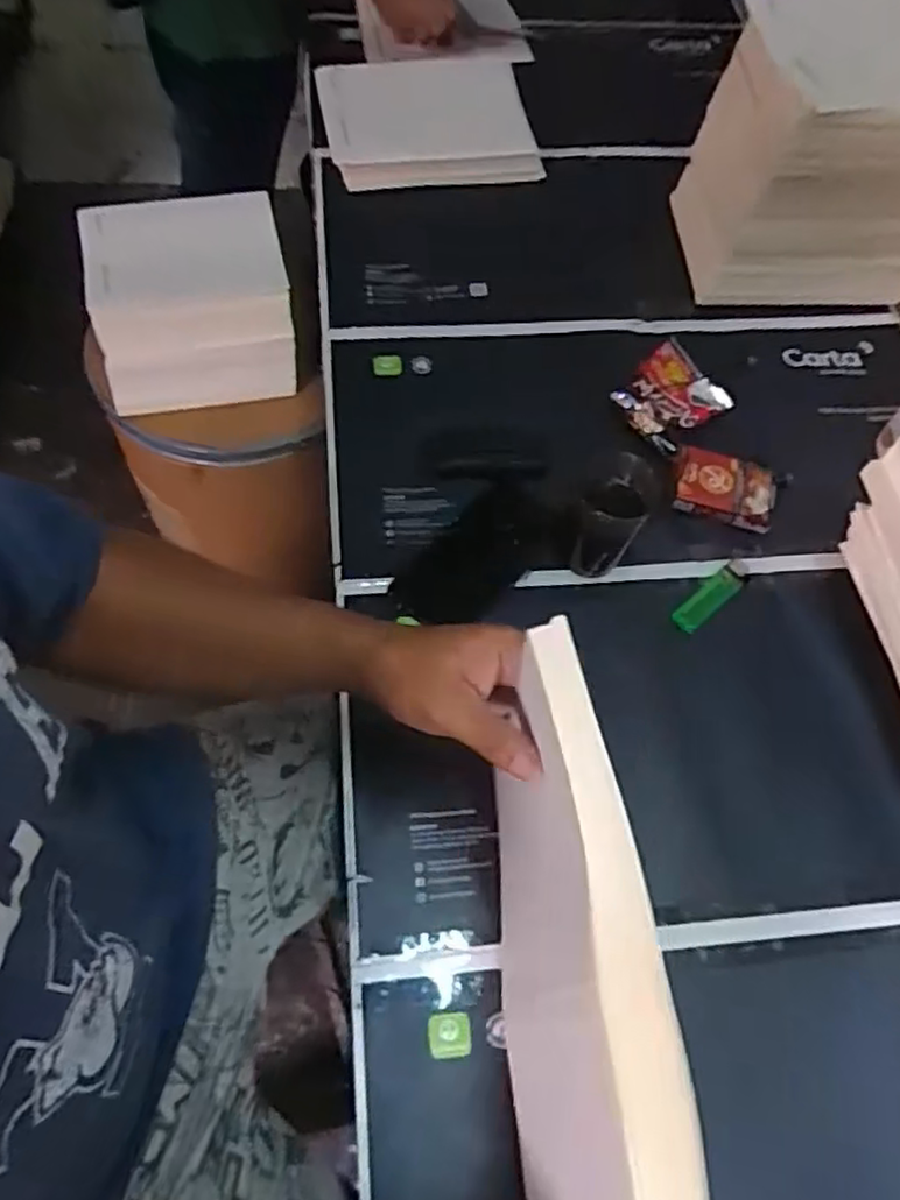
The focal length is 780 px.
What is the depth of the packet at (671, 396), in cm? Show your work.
Opposite edges: (661, 343), (729, 412)
Physical size ≈ 9.0 cm
Size in the image = √((729 − 661)² + (412 − 343)²) = 97 px
Distance from the camera = focal length × physical size / size in the image = 780 × 9.0 / 97 = 72.4 cm
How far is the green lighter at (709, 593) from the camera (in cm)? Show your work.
Opposite edges: (676, 628), (743, 566)
Physical size ≈ 7.6 cm
Size in the image = √((743 − 676)² + (628 − 566)²) = 91 px
Distance from the camera = focal length × physical size / size in the image = 780 × 7.6 / 91 = 65.1 cm
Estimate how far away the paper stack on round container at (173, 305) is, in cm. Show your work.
Opposite edges: (177, 199), (199, 409)
Physical size ≈ 25.9 cm
Size in the image = √((199 − 177)² + (409 − 199)²) = 211 px
Distance from the camera = focal length × physical size / size in the image = 780 × 25.9 / 211 = 95.7 cm
